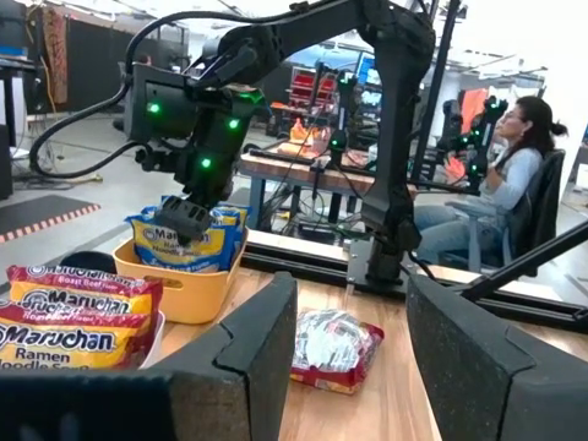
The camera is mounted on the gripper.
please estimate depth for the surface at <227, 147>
About 460 mm

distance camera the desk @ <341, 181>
About 1766 mm

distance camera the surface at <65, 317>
About 329 mm

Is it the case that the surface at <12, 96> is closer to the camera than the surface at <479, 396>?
No

